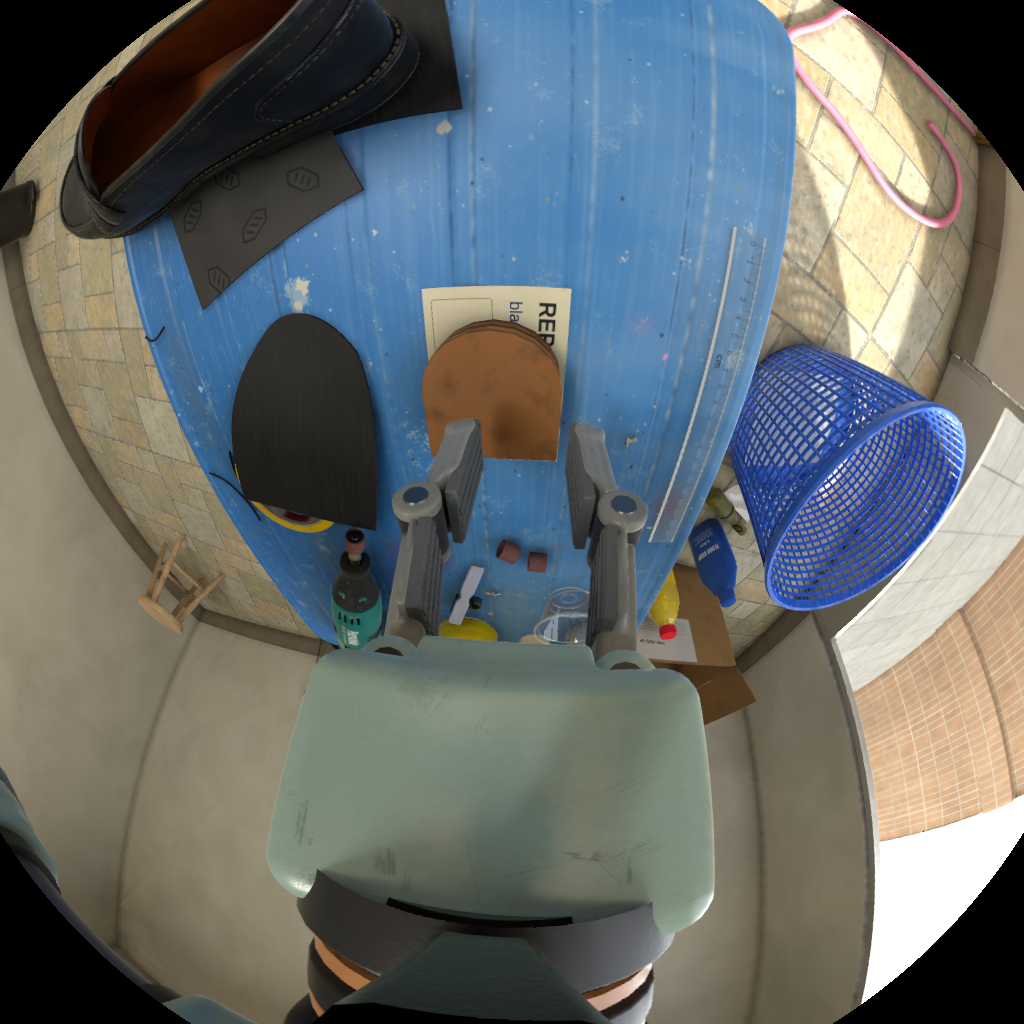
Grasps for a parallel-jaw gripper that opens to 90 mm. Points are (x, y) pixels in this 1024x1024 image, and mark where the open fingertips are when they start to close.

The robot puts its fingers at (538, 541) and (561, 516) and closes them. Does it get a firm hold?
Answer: No

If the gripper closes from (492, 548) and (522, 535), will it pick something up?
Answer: Yes

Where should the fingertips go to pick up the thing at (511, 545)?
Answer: [[488, 563], [526, 521]]

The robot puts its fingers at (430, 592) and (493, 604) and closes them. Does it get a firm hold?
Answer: Yes

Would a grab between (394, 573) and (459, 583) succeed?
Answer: No

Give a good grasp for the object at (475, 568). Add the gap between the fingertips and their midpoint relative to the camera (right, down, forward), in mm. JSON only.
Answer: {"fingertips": [[430, 590], [497, 598]], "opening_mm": 60, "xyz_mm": [-43, 73, 313]}

